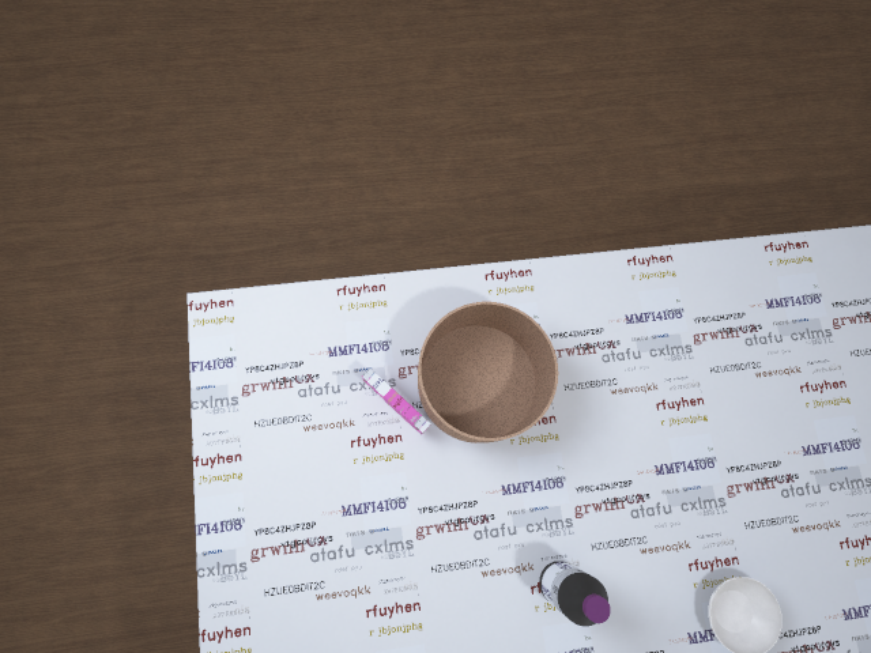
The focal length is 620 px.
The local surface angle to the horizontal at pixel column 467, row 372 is 0°.
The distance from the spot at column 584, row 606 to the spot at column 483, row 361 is 38cm.
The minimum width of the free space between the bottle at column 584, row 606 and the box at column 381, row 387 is 26cm.
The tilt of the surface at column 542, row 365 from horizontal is 89°.
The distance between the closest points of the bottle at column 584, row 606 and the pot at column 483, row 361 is 19cm.
